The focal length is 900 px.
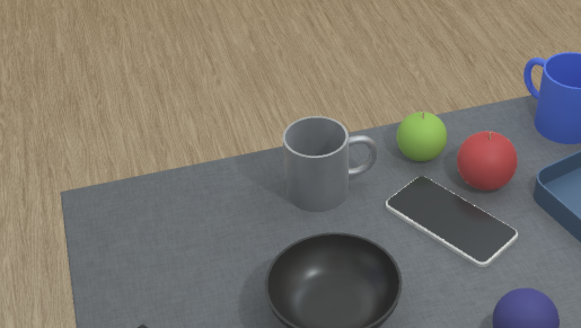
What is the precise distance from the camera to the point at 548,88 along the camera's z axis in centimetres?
110.6

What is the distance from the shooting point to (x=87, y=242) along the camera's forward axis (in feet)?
3.444

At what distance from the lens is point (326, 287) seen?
972 mm

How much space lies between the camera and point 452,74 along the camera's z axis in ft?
8.868

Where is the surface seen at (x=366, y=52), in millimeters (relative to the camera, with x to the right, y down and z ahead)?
(237, -351, 2814)

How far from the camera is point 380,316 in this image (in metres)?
0.924

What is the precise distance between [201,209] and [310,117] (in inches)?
6.70

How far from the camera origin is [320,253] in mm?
985

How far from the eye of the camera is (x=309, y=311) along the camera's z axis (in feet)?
3.112

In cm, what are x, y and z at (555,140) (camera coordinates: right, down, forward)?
(34.3, -3.1, 114.0)

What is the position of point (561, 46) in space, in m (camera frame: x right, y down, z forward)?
(0.856, -0.372, 2.791)

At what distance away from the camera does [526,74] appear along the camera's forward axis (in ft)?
3.866

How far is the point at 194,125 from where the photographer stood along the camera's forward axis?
2575 mm
